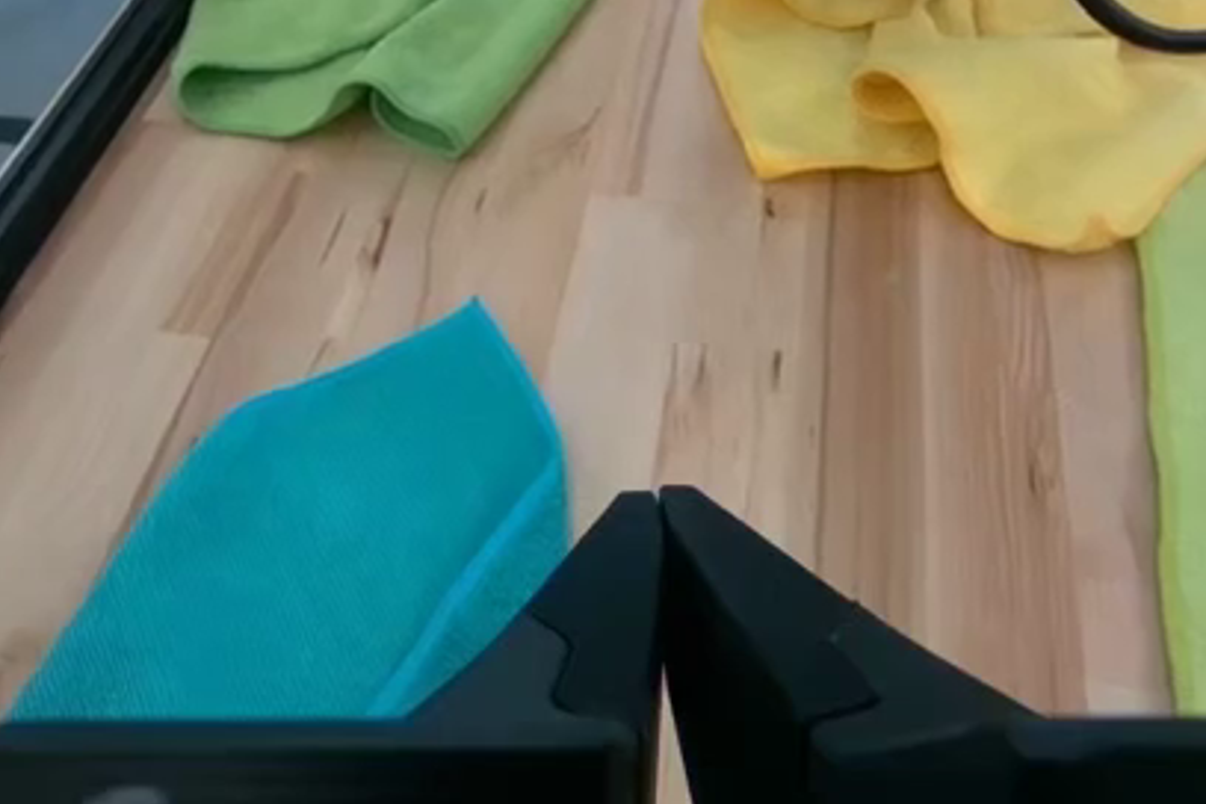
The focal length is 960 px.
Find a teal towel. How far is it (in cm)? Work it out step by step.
Position in the image: (350, 536)
Endpoints: (24, 690), (559, 454)
Span in pixels = sqrt((559 - 24)^2 + (690 - 454)^2) = 585 px
True span ≈ 17.6 cm
Depth = focal length * true span / span in pixels = 960 * 17.6 / 585 = 28.9 cm
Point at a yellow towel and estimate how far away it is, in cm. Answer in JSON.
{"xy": [894, 72], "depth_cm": 36.6}
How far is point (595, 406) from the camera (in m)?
0.336
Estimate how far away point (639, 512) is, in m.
0.098
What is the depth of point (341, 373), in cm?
34.6
